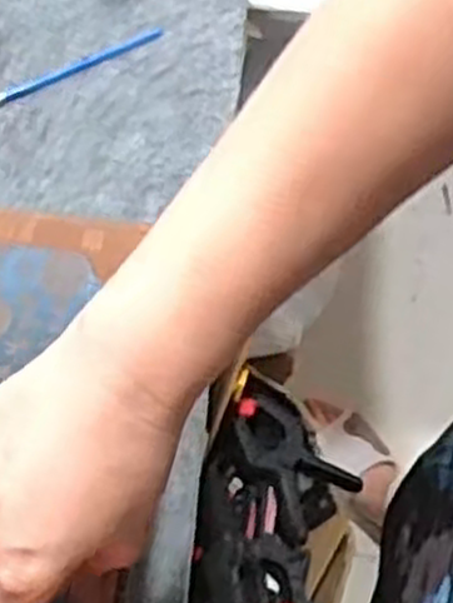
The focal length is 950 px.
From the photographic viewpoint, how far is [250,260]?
1.088ft

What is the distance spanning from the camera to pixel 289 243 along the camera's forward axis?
331 mm

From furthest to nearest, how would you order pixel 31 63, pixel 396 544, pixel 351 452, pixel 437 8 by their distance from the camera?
pixel 351 452 > pixel 31 63 > pixel 396 544 > pixel 437 8

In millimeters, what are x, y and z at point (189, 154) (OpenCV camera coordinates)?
(-26, -104, 672)

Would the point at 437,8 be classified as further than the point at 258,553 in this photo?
No

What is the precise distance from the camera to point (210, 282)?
0.332 m

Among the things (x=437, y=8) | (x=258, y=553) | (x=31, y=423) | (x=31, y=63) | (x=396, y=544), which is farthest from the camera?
(x=258, y=553)

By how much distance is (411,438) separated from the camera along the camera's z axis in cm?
139.1

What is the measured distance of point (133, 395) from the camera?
34.1 cm

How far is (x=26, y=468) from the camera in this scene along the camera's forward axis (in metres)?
0.350

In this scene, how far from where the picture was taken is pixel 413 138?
32.3cm

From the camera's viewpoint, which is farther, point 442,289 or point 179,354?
point 442,289

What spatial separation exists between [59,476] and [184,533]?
0.257 metres

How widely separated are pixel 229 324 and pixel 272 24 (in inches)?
18.03

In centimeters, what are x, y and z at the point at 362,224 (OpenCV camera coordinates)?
(4.7, -2.7, 33.6)

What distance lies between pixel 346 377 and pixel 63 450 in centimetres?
106.5

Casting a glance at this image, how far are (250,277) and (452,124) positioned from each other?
84 millimetres

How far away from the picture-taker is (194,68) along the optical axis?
693 mm

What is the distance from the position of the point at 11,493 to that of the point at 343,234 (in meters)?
0.154

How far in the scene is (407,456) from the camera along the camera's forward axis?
136.7cm

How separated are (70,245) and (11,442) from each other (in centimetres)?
14.8

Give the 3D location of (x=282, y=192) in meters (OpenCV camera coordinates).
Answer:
(0.019, -0.037, 0.327)
